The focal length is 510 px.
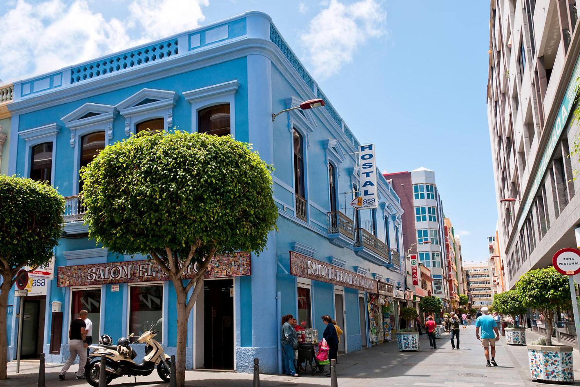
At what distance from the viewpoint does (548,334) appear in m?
12.8

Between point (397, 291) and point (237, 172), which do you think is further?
point (397, 291)

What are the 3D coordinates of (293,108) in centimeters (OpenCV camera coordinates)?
(9, -253, 1509)

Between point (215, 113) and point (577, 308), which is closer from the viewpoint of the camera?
point (577, 308)

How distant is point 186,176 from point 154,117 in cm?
654

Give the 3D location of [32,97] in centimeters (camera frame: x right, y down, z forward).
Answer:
(-903, -335, 1781)

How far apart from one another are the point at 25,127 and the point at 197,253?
10.6 meters

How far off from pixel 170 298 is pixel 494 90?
34.0m

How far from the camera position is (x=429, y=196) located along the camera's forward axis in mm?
70625

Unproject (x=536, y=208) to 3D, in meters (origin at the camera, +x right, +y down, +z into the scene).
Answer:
(11.01, 0.66, 22.66)

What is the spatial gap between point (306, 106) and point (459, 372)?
8.47m

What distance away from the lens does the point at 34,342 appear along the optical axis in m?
17.1

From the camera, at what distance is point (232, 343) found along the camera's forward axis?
13.8 metres

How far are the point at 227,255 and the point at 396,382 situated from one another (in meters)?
5.29

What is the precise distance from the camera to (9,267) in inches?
494

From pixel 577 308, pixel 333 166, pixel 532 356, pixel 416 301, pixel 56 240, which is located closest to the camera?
pixel 577 308

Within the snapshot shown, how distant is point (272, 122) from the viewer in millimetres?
14789

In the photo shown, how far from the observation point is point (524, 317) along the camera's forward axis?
4831cm

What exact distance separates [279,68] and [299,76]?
1.45m

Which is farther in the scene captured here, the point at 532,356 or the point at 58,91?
the point at 58,91

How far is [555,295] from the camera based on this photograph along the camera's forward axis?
12.6 meters

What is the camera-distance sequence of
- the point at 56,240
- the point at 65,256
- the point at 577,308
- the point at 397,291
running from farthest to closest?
the point at 397,291
the point at 65,256
the point at 56,240
the point at 577,308

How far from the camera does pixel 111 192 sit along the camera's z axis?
34.1 ft
